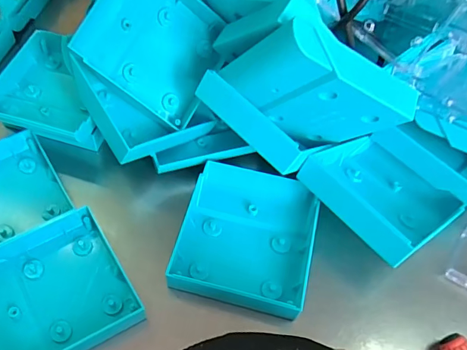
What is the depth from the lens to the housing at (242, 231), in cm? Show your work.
Opposite edges: (183, 220), (312, 255)
Actual size across the line of sight ≈ 11.0 cm
Size in the image = √((312 - 183)² + (255 - 220)²) = 134 px
Focal length ≈ 440 px
Depth = focal length × actual size / size in the image = 440 × 11.0 / 134 = 36.1 cm
